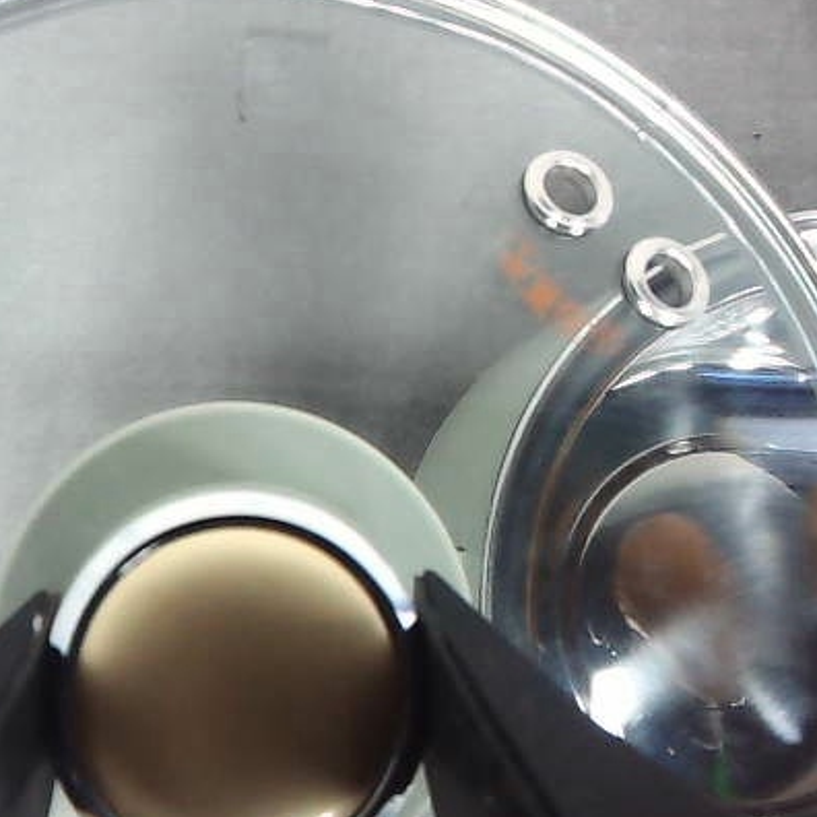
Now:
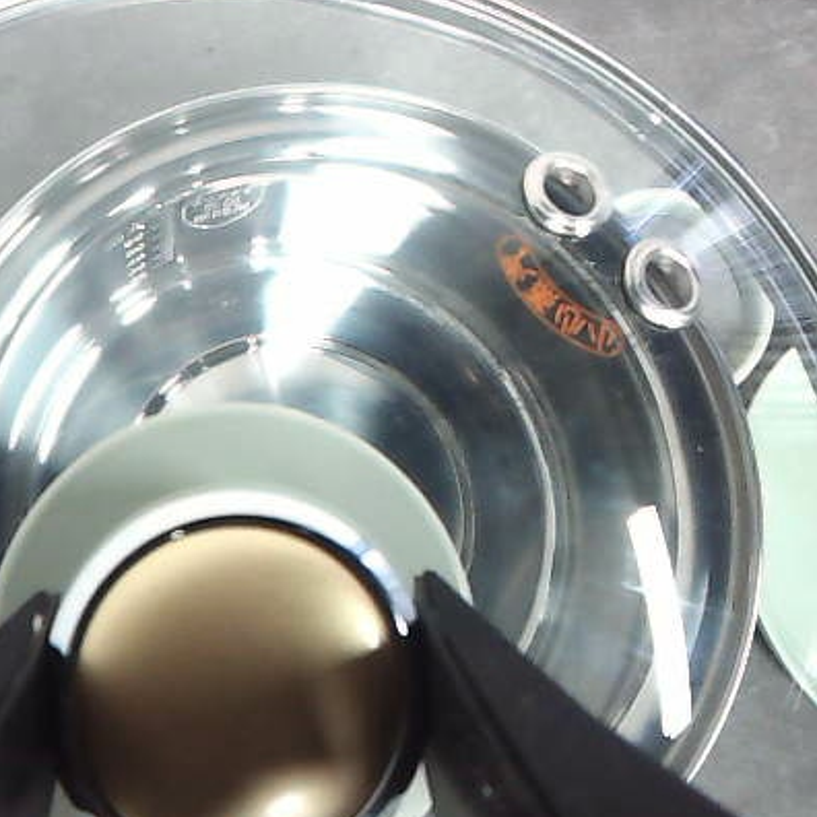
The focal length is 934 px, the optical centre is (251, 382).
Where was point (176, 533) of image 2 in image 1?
moved
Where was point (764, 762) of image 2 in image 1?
out of view
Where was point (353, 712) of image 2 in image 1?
on the gripper
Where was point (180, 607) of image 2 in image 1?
moved
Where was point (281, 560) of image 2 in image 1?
moved
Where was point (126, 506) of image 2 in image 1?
moved
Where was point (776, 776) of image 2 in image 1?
out of view
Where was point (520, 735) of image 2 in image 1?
on the gripper
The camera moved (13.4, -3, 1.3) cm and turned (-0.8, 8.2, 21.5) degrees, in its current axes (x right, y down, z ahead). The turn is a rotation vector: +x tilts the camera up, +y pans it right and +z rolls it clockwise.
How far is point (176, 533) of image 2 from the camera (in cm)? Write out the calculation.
In image 1: it moved, so can't triangulate
Estimated depth ~ 10.8 cm
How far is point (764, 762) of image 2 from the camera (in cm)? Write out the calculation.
In image 1: out of view, so can't triangulate
Estimated depth ~ 38.7 cm
